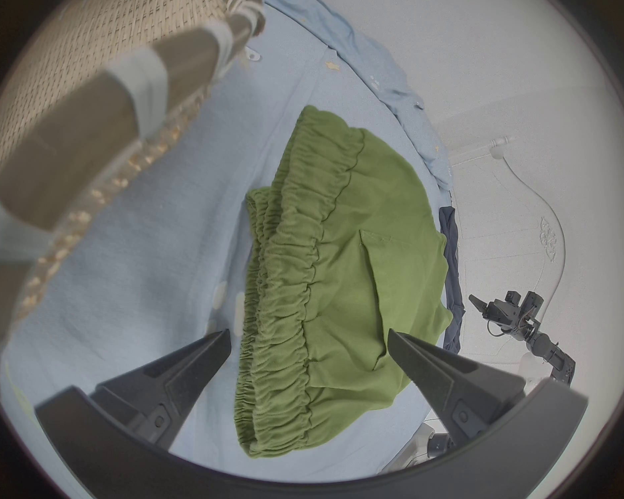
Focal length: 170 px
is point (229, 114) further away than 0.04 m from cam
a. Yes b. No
a
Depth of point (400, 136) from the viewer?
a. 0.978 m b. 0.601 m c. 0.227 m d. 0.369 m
d
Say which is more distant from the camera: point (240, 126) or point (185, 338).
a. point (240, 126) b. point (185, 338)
a
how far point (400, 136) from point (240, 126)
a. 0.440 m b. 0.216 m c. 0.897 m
a
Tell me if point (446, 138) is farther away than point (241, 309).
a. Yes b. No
a
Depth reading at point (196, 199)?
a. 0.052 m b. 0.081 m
b
